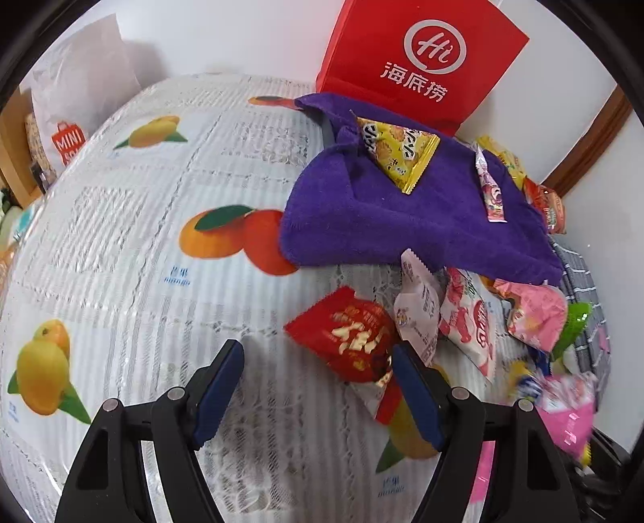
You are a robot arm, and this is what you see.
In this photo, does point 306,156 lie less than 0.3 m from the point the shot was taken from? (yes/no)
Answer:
Yes
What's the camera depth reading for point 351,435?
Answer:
Around 0.112 m
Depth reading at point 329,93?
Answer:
Around 0.230 m
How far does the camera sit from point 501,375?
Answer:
Around 0.155 m
